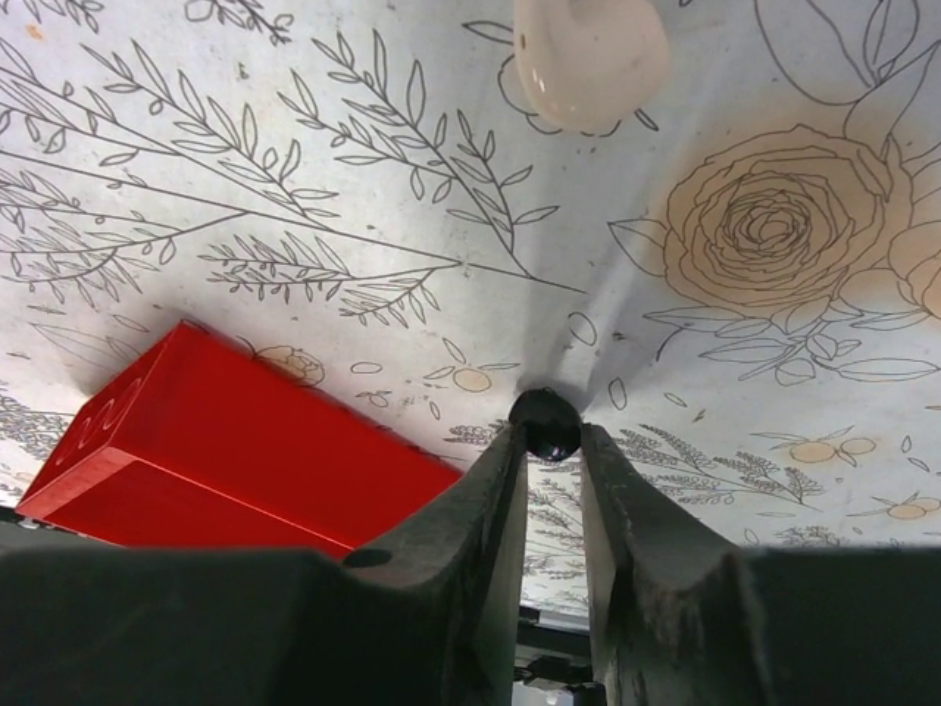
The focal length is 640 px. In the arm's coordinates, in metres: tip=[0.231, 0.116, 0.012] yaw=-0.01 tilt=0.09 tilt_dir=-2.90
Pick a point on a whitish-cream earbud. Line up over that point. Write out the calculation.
Whitish-cream earbud: pixel (588, 43)
Spot straight below the gripper: (555, 424)
Offset right in the picture ≈ 0.005 m
Offset up in the picture ≈ 0.088 m
Picture right, in the arm's axes = (cos(yaw), sin(yaw)) = (cos(-0.01), sin(-0.01)) = (1.000, -0.010)
Picture up, in the arm's axes = (-sin(yaw), cos(yaw)) = (0.010, 1.000)
Move = offset right * picture right + offset up * picture up = 0.005 * (1.000, -0.010) + 0.088 * (0.010, 1.000) = (0.006, 0.088) m
New position = tip + move = (0.231, 0.116) + (0.006, 0.088) = (0.237, 0.204) m
Length of the move = sqrt(0.006^2 + 0.088^2) = 0.088 m
Lined up to begin with (within 0.02 m)? 0.088 >= 0.02, so no
